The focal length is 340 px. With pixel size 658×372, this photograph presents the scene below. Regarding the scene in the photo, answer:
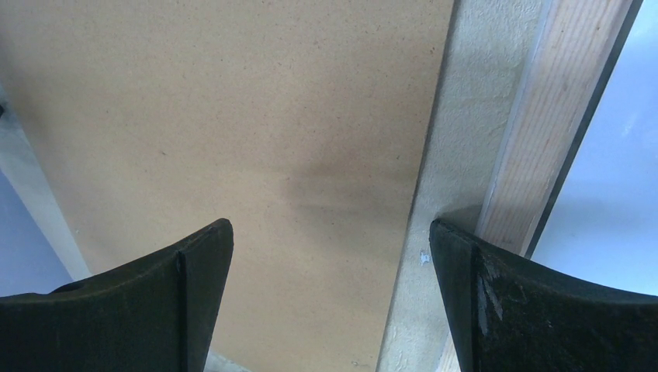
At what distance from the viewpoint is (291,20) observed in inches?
5.28

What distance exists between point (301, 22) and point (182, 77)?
0.250ft

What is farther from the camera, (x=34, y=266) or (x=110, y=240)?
(x=34, y=266)

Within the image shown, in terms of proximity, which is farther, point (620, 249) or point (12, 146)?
point (12, 146)

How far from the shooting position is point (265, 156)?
0.174 metres

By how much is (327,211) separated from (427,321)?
0.081 m

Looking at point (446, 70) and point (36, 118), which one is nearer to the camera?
point (446, 70)

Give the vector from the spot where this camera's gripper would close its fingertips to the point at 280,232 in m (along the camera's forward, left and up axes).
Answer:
(0.048, 0.030, -0.009)

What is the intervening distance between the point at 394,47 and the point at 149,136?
16.0 cm

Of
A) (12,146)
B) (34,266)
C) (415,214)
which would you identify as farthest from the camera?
(34,266)

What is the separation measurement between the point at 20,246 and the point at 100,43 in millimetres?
325

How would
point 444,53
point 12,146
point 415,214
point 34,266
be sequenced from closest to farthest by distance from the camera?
point 444,53 < point 415,214 < point 12,146 < point 34,266

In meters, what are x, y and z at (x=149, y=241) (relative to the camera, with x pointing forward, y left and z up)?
(0.269, 0.149, -0.040)

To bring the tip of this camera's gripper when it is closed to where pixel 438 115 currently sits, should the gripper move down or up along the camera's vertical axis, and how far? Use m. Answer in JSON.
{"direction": "up", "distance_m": 0.044}

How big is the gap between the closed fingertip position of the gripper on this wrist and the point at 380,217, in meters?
0.027

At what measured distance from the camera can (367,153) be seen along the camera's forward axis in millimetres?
149

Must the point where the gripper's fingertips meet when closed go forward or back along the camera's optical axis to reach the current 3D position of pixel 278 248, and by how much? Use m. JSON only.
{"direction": "forward", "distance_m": 0.055}

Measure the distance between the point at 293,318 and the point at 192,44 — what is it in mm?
181

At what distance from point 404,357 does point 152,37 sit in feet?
0.745

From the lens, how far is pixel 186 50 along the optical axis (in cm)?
16.3

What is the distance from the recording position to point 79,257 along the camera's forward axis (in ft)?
1.146

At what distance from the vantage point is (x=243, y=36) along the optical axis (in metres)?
0.146

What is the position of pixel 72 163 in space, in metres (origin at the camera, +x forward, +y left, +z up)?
(0.259, 0.205, 0.022)

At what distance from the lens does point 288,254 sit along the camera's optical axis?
0.669ft

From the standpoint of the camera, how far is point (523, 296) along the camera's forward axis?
0.254 ft

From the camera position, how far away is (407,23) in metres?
0.117

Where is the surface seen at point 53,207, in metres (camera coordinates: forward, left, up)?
(0.314, 0.266, -0.015)
